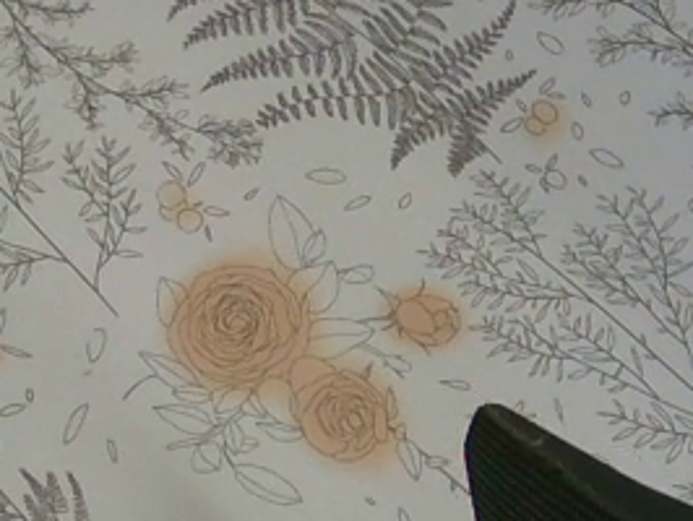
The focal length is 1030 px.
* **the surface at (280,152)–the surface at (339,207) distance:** 1.1 inches
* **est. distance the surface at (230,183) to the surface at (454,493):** 4.6 inches
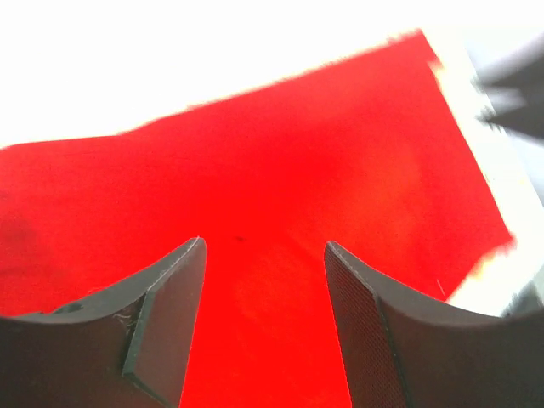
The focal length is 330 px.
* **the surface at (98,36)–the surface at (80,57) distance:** 1.1 inches
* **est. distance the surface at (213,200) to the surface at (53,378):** 10.9 inches
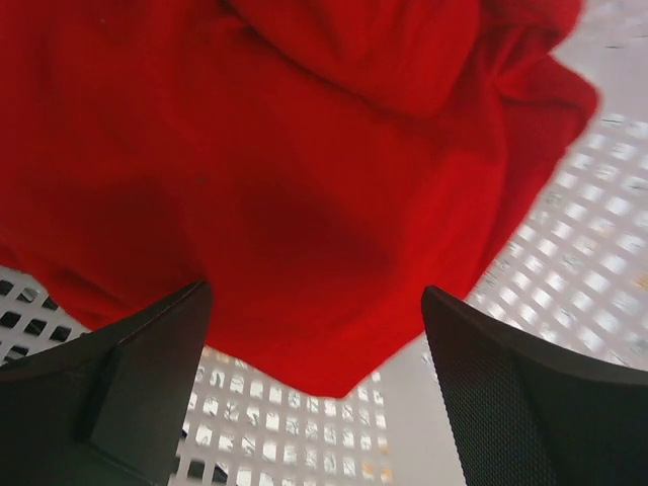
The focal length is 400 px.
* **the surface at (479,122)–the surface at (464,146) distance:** 0.5 inches
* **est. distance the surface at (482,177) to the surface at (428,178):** 1.0 inches
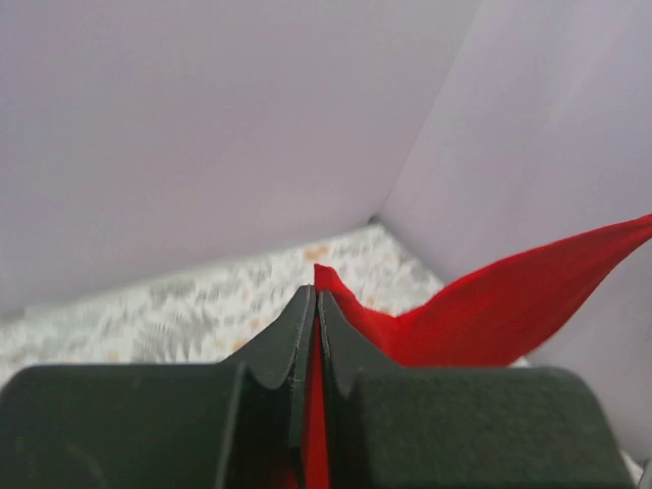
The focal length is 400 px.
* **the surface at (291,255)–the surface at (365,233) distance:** 8.9 inches
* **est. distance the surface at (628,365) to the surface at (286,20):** 32.0 inches
